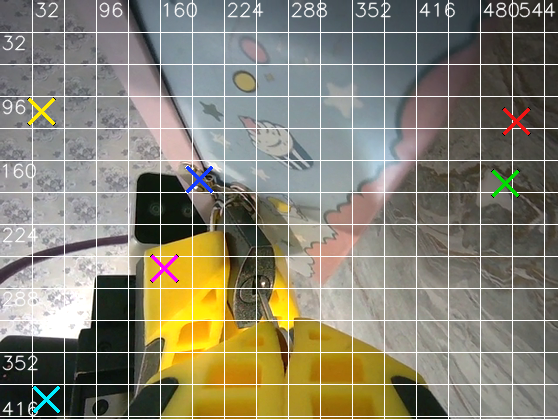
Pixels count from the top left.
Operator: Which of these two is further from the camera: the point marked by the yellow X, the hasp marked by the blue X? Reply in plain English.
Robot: Between the hasp marked by the blue X and the point marked by the yellow X, the one that lies farther from the camera is the point marked by the yellow X.
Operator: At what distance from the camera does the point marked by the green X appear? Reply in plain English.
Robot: Looking through the camera, the point marked by the green X is about 14.3 cm away.
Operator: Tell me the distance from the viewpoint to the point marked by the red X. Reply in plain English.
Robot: Relative to the camera, the point marked by the red X sits at a depth of 13.6 cm.
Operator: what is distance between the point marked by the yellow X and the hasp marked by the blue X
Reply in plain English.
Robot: Taking depth into account, the point marked by the yellow X and the hasp marked by the blue X are 70.3 cm apart.
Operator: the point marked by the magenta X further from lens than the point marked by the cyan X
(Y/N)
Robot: N.
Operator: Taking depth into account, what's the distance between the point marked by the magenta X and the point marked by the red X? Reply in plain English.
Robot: As the crow flies, the point marked by the magenta X to the point marked by the red X is 14.7 cm.
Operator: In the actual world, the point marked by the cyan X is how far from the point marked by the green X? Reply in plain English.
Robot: Between the point marked by the cyan X and the point marked by the green X, the distance is 25.3 cm.
